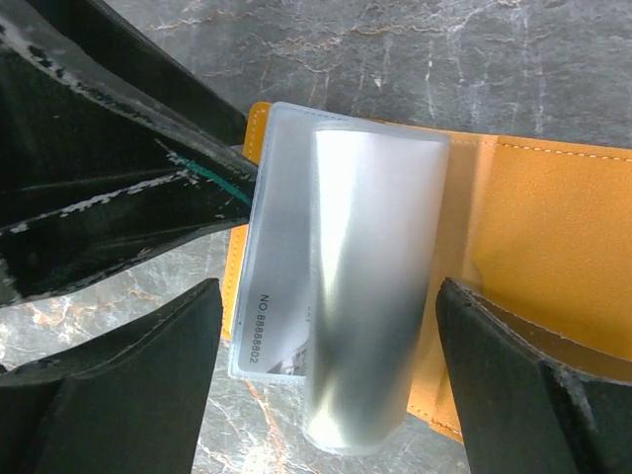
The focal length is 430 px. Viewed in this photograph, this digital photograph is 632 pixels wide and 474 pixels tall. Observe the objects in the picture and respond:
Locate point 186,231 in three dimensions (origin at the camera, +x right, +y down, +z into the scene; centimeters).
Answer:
(-4.1, -0.2, 13.7)

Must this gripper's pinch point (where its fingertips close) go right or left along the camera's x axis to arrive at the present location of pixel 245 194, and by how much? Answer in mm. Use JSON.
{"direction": "left", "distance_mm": 27}

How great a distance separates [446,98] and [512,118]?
0.078ft

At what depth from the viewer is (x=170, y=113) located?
0.116 meters

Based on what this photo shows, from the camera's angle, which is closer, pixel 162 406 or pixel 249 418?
pixel 162 406

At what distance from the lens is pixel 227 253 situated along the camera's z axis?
7.73 inches

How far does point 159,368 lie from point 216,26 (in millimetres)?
160

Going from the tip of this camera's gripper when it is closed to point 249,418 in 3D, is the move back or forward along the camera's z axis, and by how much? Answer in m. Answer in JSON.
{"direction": "forward", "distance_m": 0.044}

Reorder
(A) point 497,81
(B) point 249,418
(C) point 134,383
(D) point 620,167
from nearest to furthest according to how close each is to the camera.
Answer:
(C) point 134,383
(D) point 620,167
(A) point 497,81
(B) point 249,418

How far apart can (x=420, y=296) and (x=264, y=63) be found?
0.122m

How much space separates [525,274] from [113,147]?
4.79 inches

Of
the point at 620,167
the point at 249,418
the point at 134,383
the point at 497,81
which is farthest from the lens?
the point at 249,418

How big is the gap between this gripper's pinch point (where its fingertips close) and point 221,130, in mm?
82

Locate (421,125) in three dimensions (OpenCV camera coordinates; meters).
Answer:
(0.039, -0.041, 0.157)

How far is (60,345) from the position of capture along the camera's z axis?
0.247m

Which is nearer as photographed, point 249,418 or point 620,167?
point 620,167

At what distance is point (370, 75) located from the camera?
0.542 ft

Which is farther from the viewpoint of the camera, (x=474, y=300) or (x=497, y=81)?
(x=497, y=81)

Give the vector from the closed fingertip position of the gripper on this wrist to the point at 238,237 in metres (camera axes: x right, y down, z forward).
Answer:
(-0.038, -0.017, 0.035)

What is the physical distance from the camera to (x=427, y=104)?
15.6 centimetres

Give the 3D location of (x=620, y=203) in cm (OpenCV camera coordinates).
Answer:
(8.3, -0.9, 11.2)

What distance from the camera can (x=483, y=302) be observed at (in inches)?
4.55

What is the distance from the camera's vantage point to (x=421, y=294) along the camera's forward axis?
0.127 metres

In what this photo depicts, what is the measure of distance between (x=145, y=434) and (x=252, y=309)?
0.052m

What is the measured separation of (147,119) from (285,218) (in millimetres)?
49

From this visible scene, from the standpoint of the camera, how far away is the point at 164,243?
13.3 centimetres

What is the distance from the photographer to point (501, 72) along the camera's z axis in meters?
0.145
